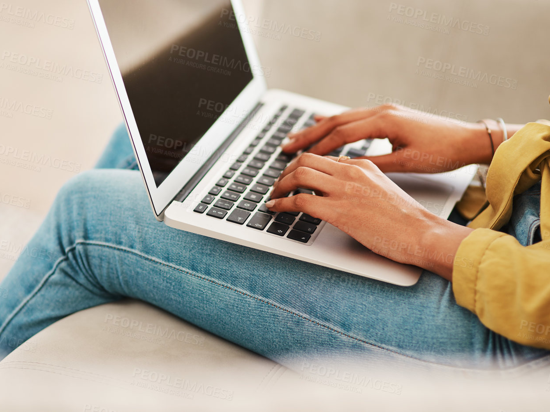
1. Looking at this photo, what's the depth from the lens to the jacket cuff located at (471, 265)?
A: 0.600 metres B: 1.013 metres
A
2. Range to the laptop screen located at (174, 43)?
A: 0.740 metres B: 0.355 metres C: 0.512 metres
A
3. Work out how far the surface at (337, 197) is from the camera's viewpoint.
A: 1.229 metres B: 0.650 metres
B
